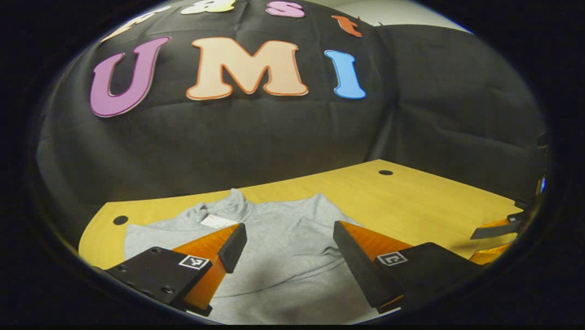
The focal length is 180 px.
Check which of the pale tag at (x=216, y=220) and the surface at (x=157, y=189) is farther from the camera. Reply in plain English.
The surface at (x=157, y=189), I'd say.
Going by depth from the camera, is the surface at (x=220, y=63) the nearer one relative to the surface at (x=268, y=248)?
nope
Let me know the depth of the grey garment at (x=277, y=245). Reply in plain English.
Estimated at 11.2 inches.
